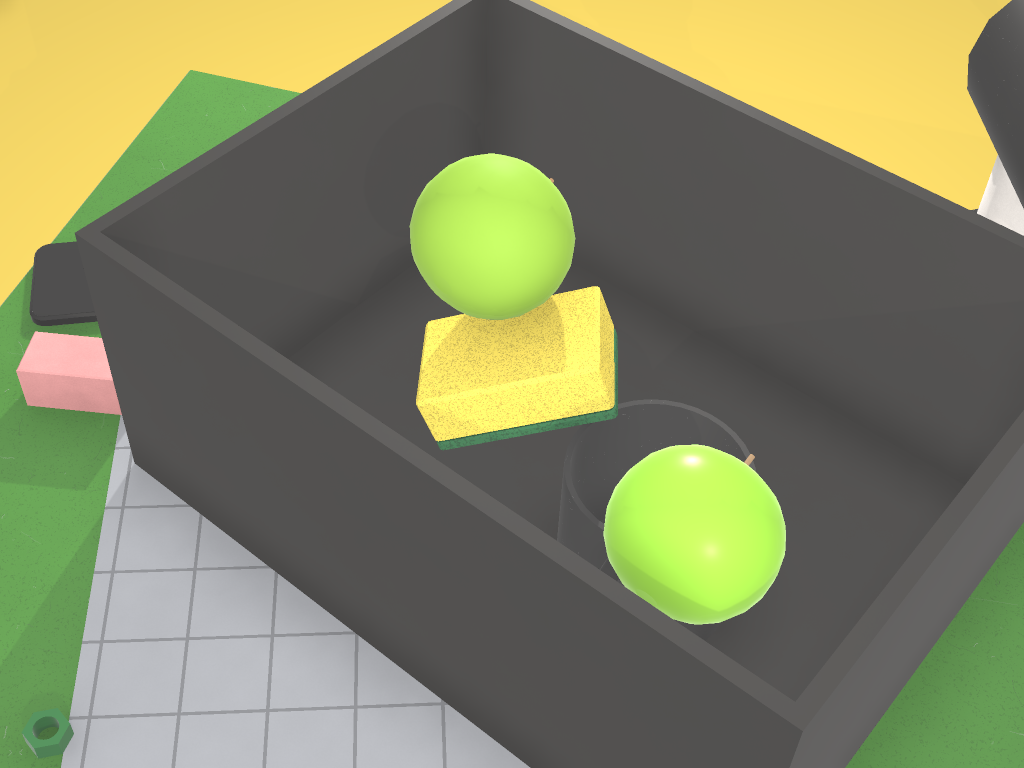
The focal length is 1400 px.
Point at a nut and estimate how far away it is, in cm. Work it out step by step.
Position in the image: (53, 742)
Edge pixels: (33, 714), (63, 752)
Size in the image = √((63 - 33)² + (752 - 714)²) = 48 px
Actual size ≈ 2.3 cm
Distance from the camera = focal length × actual size / size in the image = 1400 × 2.3 / 48 = 67.1 cm
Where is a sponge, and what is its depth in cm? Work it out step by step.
Position in the image: (519, 371)
Edge pixels: (418, 387), (617, 349)
Size in the image = √((617 - 418)² + (387 - 349)²) = 203 px
Actual size ≈ 10.1 cm
Distance from the camera = focal length × actual size / size in the image = 1400 × 10.1 / 203 = 69.7 cm
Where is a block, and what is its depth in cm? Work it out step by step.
Position in the image: (67, 374)
Edge pixels: (67, 408), (74, 335)
Size in the image = √((74 - 67)² + (408 - 335)²) = 73 px
Actual size ≈ 4.2 cm
Distance from the camera = focal length × actual size / size in the image = 1400 × 4.2 / 73 = 80.5 cm
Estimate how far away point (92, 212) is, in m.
0.93
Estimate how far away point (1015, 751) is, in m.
0.68
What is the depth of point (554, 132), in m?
0.85
